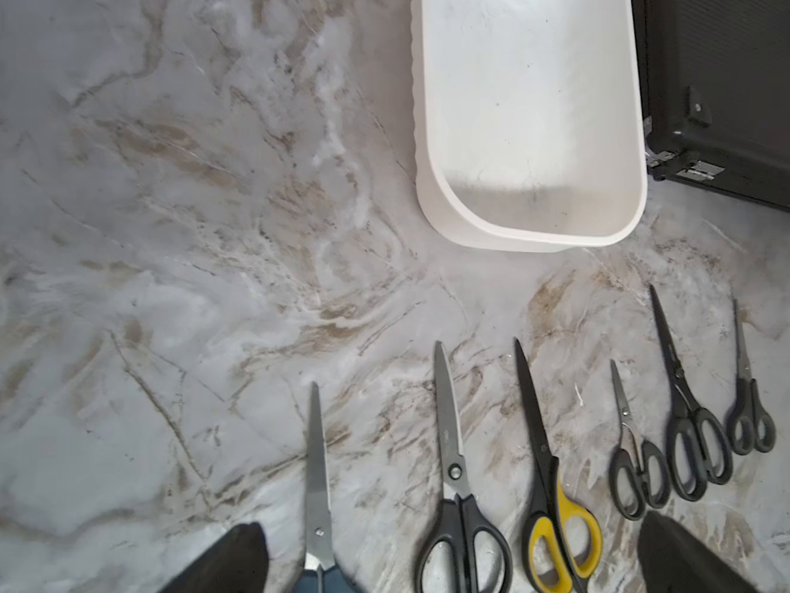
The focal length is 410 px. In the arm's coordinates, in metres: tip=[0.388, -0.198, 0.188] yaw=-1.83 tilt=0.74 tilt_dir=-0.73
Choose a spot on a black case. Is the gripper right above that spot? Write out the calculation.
Black case: at (751, 47)
Going straight down, the gripper lands at: (348, 445)
Error right in the image ≈ 0.317 m
Error up in the image ≈ 0.302 m
Image right, in the arm's axes = (cos(yaw), sin(yaw)) = (cos(-1.83), sin(-1.83)) = (-0.256, -0.967)
Image up, in the arm's axes = (-sin(yaw), cos(yaw)) = (0.967, -0.256)
Move = error right * image right + error up * image up = 0.317 * (-0.256, -0.967) + 0.302 * (0.967, -0.256) = (0.211, -0.384) m
Target = tip + move = (0.388, -0.198) + (0.211, -0.384) = (0.599, -0.582) m
Length of the move = sqrt(0.211^2 + (-0.384)^2) = 0.438 m
Lined up (within 0.02 m)? 0.438 >= 0.02, so no
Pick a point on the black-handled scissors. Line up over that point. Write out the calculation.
Black-handled scissors: at (691, 415)
Going straight down, the gripper lands at: (348, 445)
Error right in the image ≈ 0.291 m
Error up in the image ≈ 0.009 m
Image right, in the arm's axes = (cos(yaw), sin(yaw)) = (cos(-1.83), sin(-1.83)) = (-0.256, -0.967)
Image up, in the arm's axes = (-sin(yaw), cos(yaw)) = (0.967, -0.256)
Move = error right * image right + error up * image up = 0.291 * (-0.256, -0.967) + 0.009 * (0.967, -0.256) = (-0.066, -0.284) m
Target = tip + move = (0.388, -0.198) + (-0.066, -0.284) = (0.322, -0.482) m
Length of the move = sqrt((-0.066)^2 + (-0.284)^2) = 0.292 m
Lined up before moving (within 0.02 m)? 0.292 >= 0.02, so no
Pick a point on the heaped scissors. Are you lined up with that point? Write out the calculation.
Heaped scissors: at (462, 520)
Going straight down, the gripper lands at: (348, 445)
Error right in the image ≈ 0.074 m
Error up in the image ≈ -0.048 m
Image right, in the arm's axes = (cos(yaw), sin(yaw)) = (cos(-1.83), sin(-1.83)) = (-0.256, -0.967)
Image up, in the arm's axes = (-sin(yaw), cos(yaw)) = (0.967, -0.256)
Move = error right * image right + error up * image up = 0.074 * (-0.256, -0.967) + (-0.048) * (0.967, -0.256) = (-0.065, -0.059) m
Target = tip + move = (0.388, -0.198) + (-0.065, -0.059) = (0.323, -0.257) m
Length of the move = sqrt((-0.065)^2 + (-0.059)^2) = 0.088 m
Lined up (within 0.02 m)? 0.088 >= 0.02, so no
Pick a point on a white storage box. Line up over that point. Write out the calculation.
White storage box: at (527, 102)
Going straight down, the gripper lands at: (348, 445)
Error right in the image ≈ 0.131 m
Error up in the image ≈ 0.247 m
Image right, in the arm's axes = (cos(yaw), sin(yaw)) = (cos(-1.83), sin(-1.83)) = (-0.256, -0.967)
Image up, in the arm's axes = (-sin(yaw), cos(yaw)) = (0.967, -0.256)
Move = error right * image right + error up * image up = 0.131 * (-0.256, -0.967) + 0.247 * (0.967, -0.256) = (0.205, -0.190) m
Target = tip + move = (0.388, -0.198) + (0.205, -0.190) = (0.593, -0.388) m
Length of the move = sqrt(0.205^2 + (-0.190)^2) = 0.280 m
Lined up before moving (within 0.02 m)? 0.280 >= 0.02, so no
